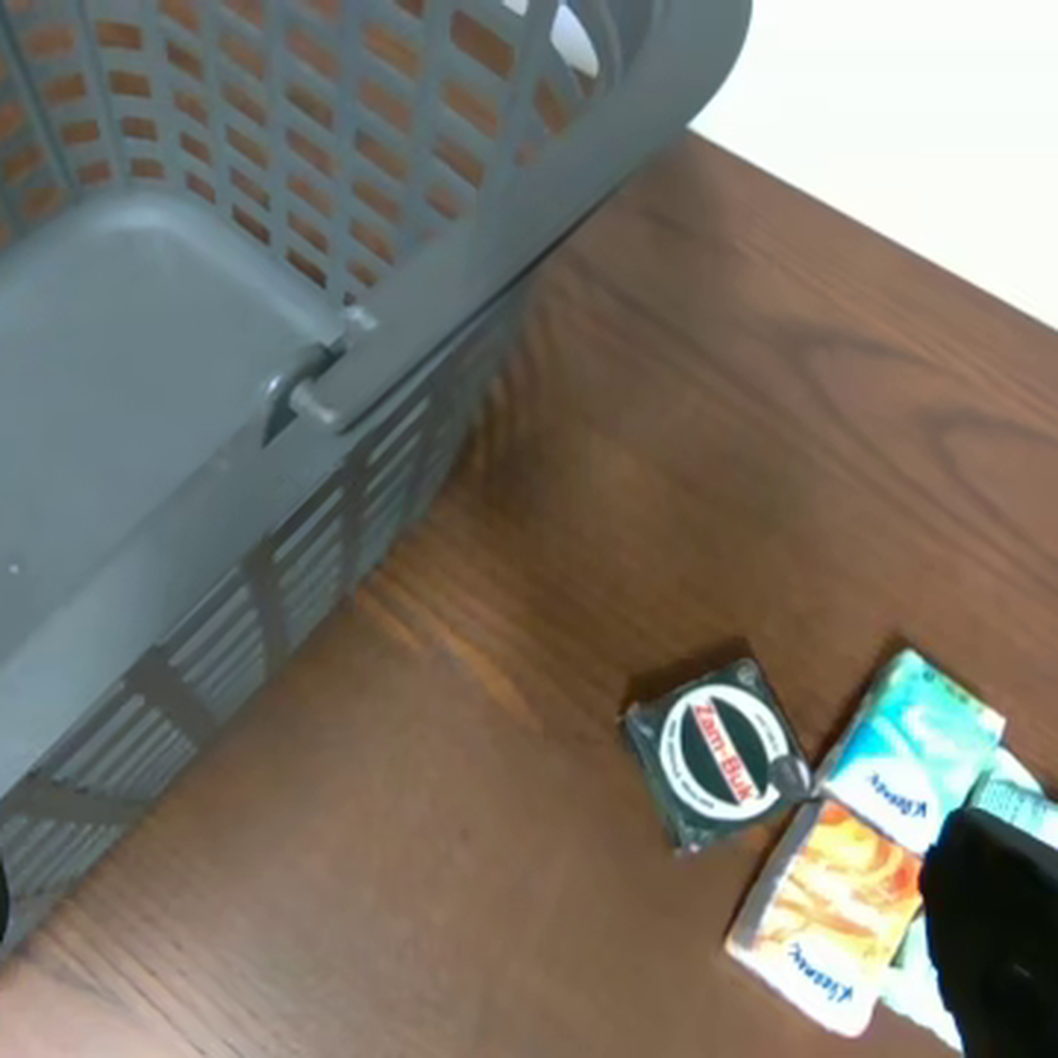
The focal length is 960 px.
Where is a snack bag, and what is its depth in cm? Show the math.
Location: (833, 906)
Edges: (786, 997), (881, 835)
Size in pixels = sqrt((881 - 786)^2 + (997 - 835)^2) = 188 px
Real size: about 7.5 cm
Distance from the camera = focal length * real size / size in pixels = 960 * 7.5 / 188 = 38.3 cm
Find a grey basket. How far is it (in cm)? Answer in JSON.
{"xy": [133, 236], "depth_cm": 46.8}
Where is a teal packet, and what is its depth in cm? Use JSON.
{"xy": [909, 759], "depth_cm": 39.9}
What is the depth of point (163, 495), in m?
0.424
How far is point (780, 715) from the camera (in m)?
0.408
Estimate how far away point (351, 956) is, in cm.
38.1
